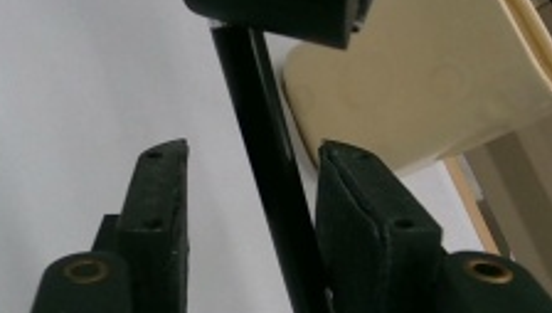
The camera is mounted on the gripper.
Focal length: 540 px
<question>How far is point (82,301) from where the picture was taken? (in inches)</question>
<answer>2.4</answer>
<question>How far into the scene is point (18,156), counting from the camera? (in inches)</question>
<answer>6.0</answer>
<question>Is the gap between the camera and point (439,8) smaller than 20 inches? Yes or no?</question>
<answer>Yes</answer>
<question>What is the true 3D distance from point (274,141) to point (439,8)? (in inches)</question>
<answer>6.7</answer>
